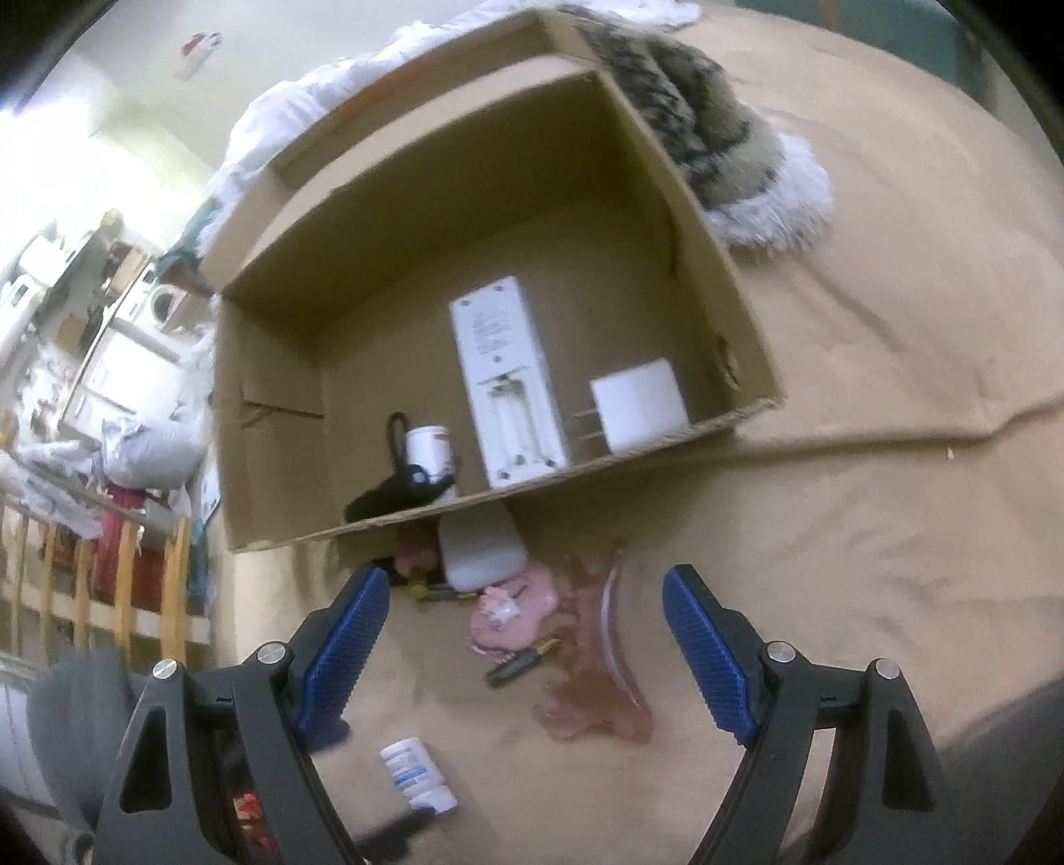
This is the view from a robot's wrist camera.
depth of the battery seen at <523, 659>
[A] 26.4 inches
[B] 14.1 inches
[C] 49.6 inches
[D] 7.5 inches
[D] 7.5 inches
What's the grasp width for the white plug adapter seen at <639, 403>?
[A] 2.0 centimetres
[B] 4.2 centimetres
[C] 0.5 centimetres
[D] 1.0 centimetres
[B] 4.2 centimetres
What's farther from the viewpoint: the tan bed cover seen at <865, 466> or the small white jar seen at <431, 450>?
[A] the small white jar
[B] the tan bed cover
[A] the small white jar
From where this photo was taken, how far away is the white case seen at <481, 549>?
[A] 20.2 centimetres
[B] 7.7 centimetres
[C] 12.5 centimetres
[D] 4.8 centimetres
[A] 20.2 centimetres
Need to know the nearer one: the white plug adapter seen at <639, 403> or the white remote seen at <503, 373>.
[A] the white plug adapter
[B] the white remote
[A] the white plug adapter
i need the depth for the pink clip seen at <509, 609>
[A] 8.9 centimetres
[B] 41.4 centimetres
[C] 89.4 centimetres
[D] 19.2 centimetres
[D] 19.2 centimetres
